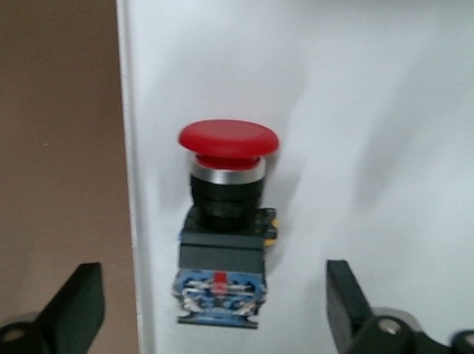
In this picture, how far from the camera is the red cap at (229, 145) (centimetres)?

16.1

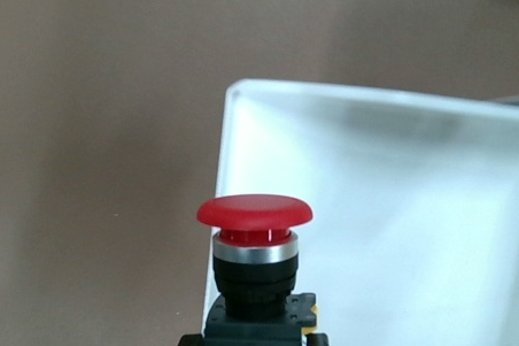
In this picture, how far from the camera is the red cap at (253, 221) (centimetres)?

14.2

